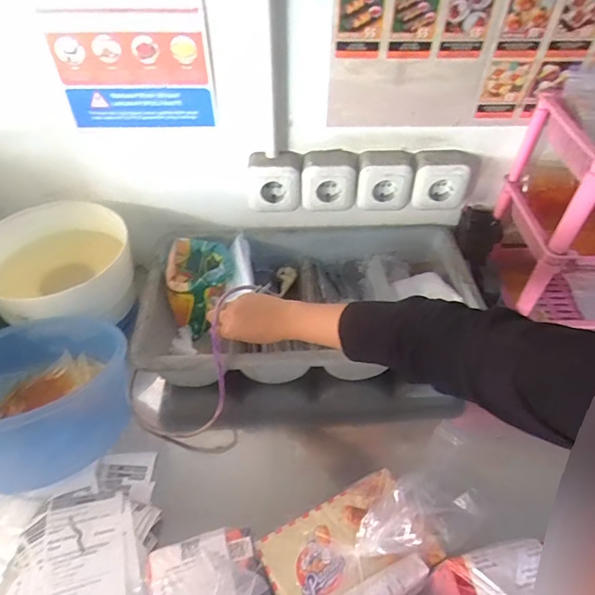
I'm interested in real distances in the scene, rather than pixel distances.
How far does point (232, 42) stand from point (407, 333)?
43.0cm

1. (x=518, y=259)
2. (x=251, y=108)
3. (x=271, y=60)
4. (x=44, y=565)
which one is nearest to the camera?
(x=44, y=565)

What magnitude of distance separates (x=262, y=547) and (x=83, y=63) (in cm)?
64.1

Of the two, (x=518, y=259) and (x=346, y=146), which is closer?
(x=346, y=146)

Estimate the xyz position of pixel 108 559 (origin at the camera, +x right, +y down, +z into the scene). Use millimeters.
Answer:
(-201, 279, 481)

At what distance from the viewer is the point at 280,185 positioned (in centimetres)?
70.4

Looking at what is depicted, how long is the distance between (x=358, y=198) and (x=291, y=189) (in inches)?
4.45

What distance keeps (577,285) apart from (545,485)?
0.44 meters

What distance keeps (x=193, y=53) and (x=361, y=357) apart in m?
0.45

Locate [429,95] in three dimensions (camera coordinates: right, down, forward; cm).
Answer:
(20.1, -30.6, 68.6)

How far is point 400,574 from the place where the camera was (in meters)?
0.47

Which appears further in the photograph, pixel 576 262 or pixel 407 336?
pixel 576 262

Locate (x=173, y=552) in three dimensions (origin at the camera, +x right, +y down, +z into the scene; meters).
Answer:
(-0.130, 0.268, 0.476)

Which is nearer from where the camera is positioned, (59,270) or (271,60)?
(271,60)

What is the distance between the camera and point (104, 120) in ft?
2.18

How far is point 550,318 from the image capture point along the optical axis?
80.6 centimetres

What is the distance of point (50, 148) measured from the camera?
698 millimetres

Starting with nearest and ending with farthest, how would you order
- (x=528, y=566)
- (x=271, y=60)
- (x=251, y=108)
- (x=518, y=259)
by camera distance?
(x=528, y=566)
(x=271, y=60)
(x=251, y=108)
(x=518, y=259)

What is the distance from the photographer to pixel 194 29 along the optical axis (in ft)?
1.90

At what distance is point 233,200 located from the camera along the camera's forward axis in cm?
74.6

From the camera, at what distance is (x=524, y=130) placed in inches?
27.63

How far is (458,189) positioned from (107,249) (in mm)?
580

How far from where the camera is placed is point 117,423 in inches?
23.96
